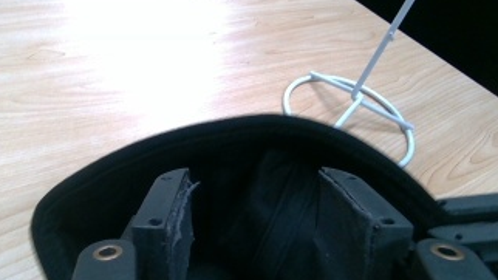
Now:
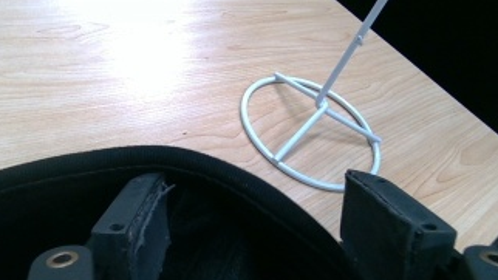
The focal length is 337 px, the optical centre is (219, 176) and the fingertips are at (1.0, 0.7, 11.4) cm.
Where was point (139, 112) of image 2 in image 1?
[186, 114]
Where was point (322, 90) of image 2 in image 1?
[356, 85]
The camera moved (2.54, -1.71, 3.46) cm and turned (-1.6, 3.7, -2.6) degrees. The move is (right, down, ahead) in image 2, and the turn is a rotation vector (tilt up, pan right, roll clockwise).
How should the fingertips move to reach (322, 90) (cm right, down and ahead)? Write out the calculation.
In image 1: (356, 85)
Lens distortion: small, but the point shifts too little to triangulate reliably
Depth by eye ~ 27.2 cm
Right of the camera = (x - centre x) * depth / focal length = (322 - 219) * 27.2 / 337 = 8.3 cm
Down from the camera = (y - centre y) * depth / focal length = (90 - 176) * 27.2 / 337 = -6.9 cm
Offset = (right, down, depth) - fingertips = (8.3, -6.9, 27.2) - (1.0, 0.7, 11.4) = (7.3, -7.6, 15.8) cm
Would closing now pinch that exact spot? no
